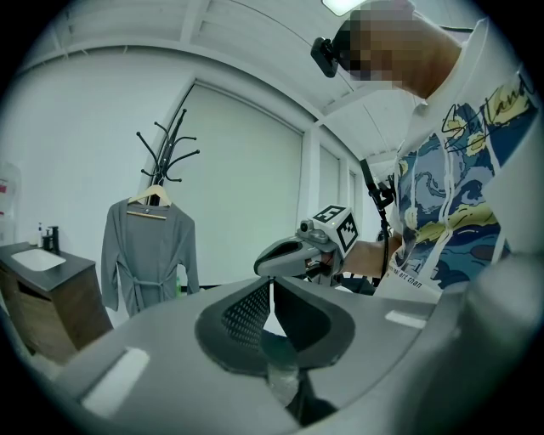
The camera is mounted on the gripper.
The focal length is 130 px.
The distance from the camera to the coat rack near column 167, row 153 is 635mm.
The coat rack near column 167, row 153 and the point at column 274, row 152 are 1021mm apart.
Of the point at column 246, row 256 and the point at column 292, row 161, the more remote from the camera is the point at column 292, row 161.
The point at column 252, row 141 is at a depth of 1192mm.
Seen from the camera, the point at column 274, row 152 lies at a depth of 1323mm.
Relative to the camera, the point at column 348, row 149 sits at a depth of 1842mm.
